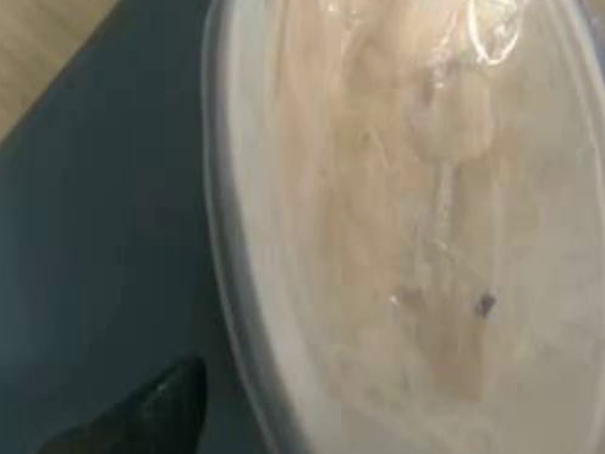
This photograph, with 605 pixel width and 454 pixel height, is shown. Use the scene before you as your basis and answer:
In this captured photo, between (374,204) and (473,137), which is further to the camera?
(473,137)

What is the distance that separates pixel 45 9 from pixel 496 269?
0.149m

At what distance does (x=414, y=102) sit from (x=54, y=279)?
0.423 feet

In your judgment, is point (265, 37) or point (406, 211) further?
point (406, 211)

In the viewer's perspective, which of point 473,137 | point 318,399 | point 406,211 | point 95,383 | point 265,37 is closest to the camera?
point 318,399

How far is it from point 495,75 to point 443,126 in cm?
3.3

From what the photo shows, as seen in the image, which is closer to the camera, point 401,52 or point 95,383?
point 95,383

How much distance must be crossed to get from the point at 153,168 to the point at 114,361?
49 mm

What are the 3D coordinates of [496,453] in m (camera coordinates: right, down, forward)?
(0.047, 0.041, 0.135)

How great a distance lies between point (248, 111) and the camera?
120 mm

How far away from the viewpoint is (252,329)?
10.6cm

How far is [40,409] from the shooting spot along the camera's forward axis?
0.148m

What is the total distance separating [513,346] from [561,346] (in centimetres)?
1.5

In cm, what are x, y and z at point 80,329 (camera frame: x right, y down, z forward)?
(-5.5, 2.0, 16.0)

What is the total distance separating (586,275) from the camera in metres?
0.184

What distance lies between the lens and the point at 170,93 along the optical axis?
0.204m

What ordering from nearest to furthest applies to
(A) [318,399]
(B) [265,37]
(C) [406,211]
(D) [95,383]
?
(A) [318,399]
(B) [265,37]
(D) [95,383]
(C) [406,211]

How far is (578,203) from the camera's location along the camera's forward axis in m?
0.201

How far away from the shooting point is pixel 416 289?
17.3 cm

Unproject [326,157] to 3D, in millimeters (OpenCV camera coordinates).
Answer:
(8, -15, 173)

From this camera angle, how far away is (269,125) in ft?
0.414

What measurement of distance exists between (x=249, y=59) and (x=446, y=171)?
0.104 meters

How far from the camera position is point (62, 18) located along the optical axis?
0.640ft
